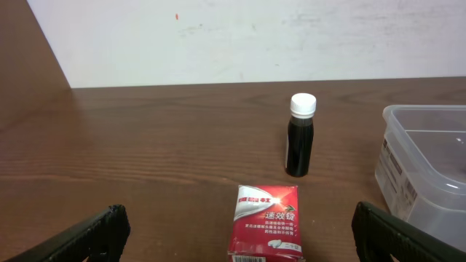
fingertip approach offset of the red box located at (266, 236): 0.085 m.
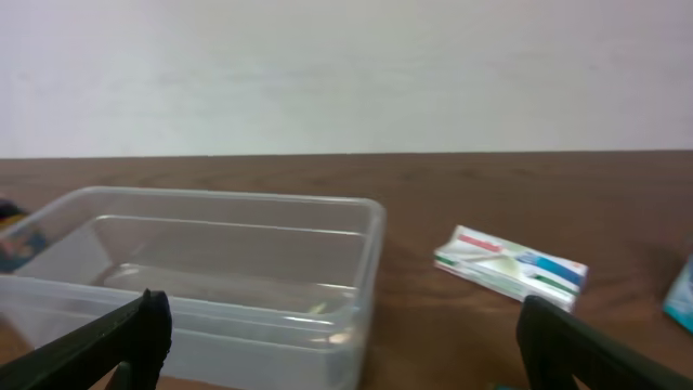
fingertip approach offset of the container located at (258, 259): 0.220 m.
